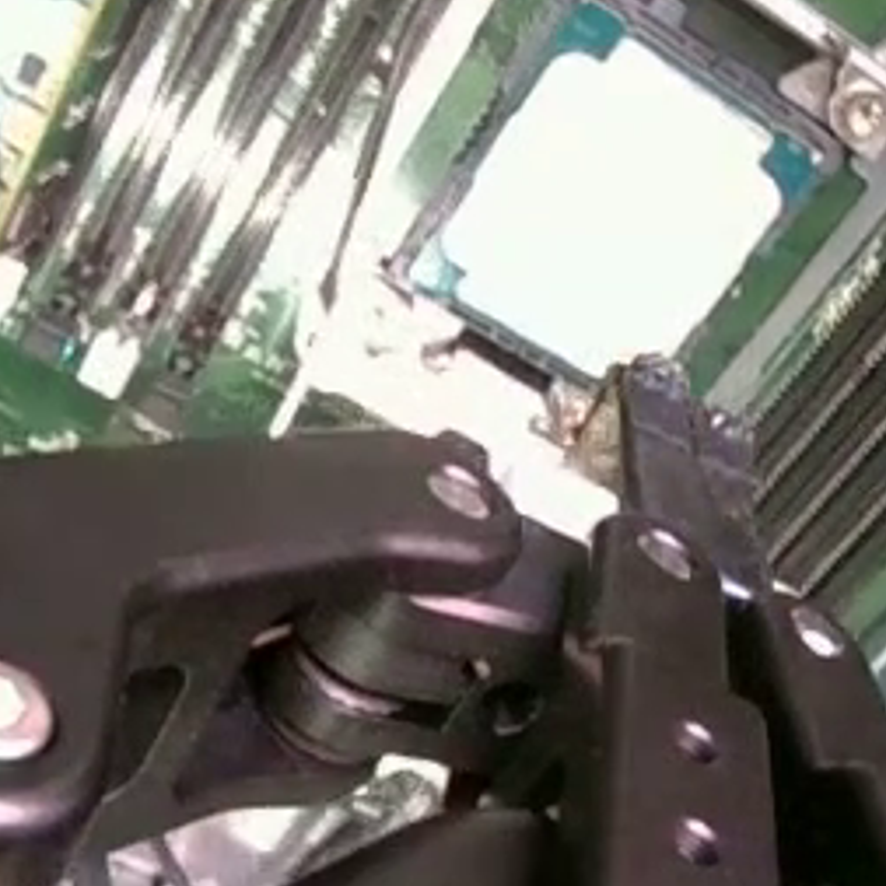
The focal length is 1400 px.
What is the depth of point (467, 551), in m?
0.107
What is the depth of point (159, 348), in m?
0.228
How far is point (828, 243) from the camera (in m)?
0.228
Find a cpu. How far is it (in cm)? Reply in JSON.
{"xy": [618, 204], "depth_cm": 21.7}
